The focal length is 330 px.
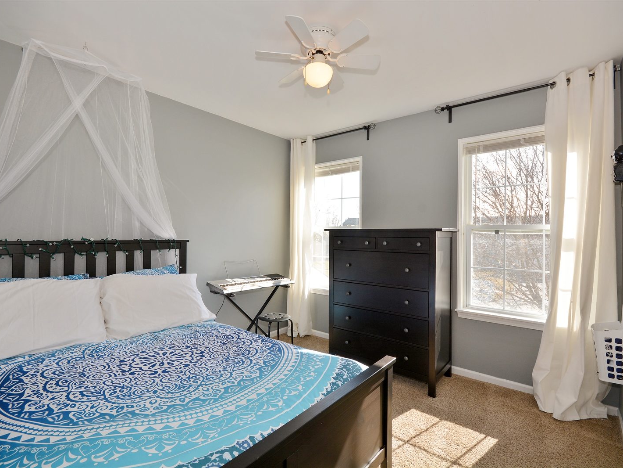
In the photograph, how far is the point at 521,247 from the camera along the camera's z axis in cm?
284

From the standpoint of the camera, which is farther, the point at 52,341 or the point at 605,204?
the point at 605,204

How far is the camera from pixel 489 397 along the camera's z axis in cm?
267

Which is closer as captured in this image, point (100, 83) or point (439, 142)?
point (100, 83)

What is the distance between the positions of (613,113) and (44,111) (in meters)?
3.77

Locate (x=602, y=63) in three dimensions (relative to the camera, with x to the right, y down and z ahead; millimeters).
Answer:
(2060, -1206, 2340)

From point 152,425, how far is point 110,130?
2.11 meters

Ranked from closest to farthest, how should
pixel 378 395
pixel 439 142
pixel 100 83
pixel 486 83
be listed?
pixel 378 395
pixel 100 83
pixel 486 83
pixel 439 142

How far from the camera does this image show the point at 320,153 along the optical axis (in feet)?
13.8

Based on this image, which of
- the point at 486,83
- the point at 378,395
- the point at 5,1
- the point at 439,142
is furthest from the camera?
the point at 439,142

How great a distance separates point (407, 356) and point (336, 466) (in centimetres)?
175

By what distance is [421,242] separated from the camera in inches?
108

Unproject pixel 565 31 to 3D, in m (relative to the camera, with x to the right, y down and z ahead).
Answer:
(1.56, -1.24, 2.03)

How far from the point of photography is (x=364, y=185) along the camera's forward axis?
3.78 meters

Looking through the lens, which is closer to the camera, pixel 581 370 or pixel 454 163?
pixel 581 370

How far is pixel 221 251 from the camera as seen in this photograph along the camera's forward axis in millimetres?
3572

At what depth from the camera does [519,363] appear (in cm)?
279

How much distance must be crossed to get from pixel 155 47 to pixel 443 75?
212cm

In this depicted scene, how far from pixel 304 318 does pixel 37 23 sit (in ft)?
11.5

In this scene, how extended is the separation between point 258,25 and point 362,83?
3.41 feet

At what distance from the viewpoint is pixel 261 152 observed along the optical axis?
400 cm

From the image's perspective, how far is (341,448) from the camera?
126cm

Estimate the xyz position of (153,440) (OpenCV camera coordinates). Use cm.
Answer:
(-48, 63, 100)
